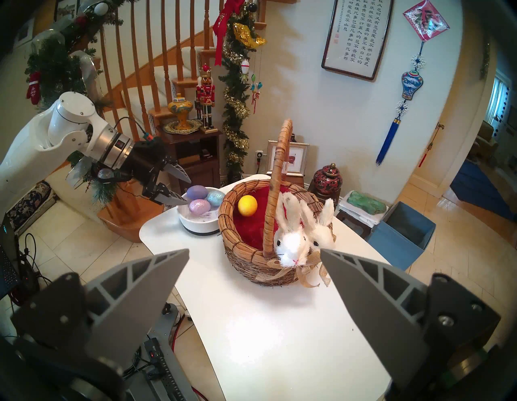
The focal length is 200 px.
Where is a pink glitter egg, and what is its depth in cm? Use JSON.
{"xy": [198, 206], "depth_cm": 49.1}
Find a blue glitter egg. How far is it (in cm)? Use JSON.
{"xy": [214, 196], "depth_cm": 51.3}
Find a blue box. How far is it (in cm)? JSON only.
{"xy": [401, 237], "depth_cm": 115.8}
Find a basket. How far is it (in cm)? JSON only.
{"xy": [250, 261], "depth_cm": 31.2}
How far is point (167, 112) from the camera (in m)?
1.251
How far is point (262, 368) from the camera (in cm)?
28.1
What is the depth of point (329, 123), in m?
1.425
